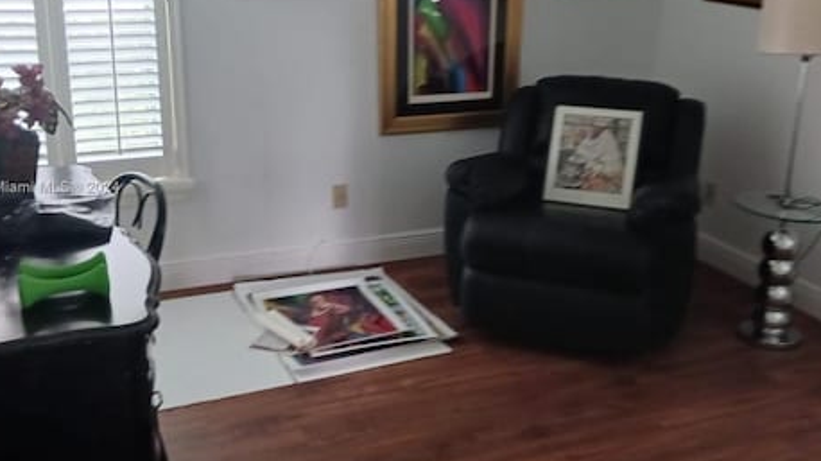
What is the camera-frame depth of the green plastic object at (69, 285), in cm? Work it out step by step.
Opposite edges: (17, 287), (109, 277)
True size across the view ≈ 17.8 cm
Size in the image = √((109 - 17)² + (287 - 277)²) = 93 px
Focal length ≈ 910 px
Distance from the camera = focal length · true size / size in the image = 910 · 17.8 / 93 = 174.2 cm
